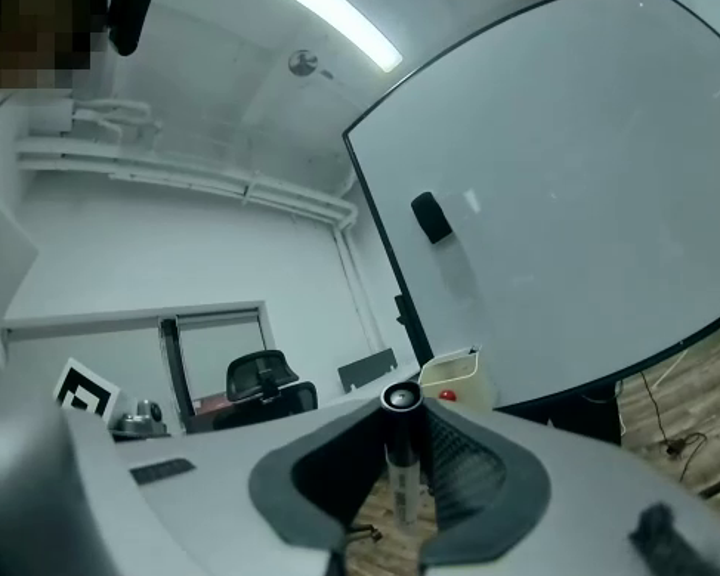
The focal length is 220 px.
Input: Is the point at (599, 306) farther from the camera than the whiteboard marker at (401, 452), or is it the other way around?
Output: Depth comparison of the point at (599, 306) and the whiteboard marker at (401, 452): the farther is the point at (599, 306).
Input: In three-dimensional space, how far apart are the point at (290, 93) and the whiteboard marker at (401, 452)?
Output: distance from the point at (290, 93) to the whiteboard marker at (401, 452) is roughly 2.88 meters
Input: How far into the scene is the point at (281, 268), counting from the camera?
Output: The distance between the lens and the point at (281, 268) is 2.36 meters.
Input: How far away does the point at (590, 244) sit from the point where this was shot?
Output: Relative to the camera, the point at (590, 244) sits at a depth of 0.26 meters.
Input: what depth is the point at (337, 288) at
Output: Judging by eye, the point at (337, 288) is 2.74 meters from the camera.
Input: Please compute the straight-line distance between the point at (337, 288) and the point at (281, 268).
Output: The segment joining the point at (337, 288) and the point at (281, 268) has a length of 0.71 meters.
